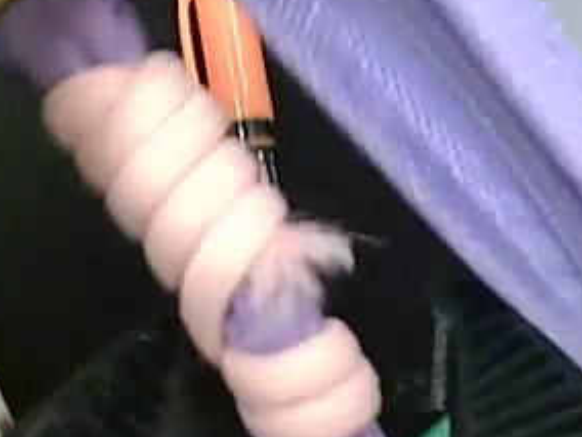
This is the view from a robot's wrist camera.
Looking from the camera, how much further away is the point at column 263, row 85 than the point at column 287, row 253? 3.3 inches.
Could you tell me how far apart the point at column 244, row 263 and the point at column 287, row 154 really are? 3.8 inches.
I'm trying to tell which is farther from the camera, the point at column 66, row 97 or the point at column 339, row 193. The point at column 339, row 193.
Kindly provide the distance between the point at column 519, row 273 and the point at column 263, row 85. 3.4 inches.
In this picture, how far from the camera is the point at column 287, row 154? 7.8 inches.
Taking depth into account, what's the distance between the point at column 66, row 97 and the point at column 287, row 253? 1.2 inches.
How far does the camera sit from the point at column 244, row 263? 4.1 inches.
Quick sanity check: the point at column 519, row 273 more than 10 inches out from the camera? Write 1 for yes and 0 for no. 0
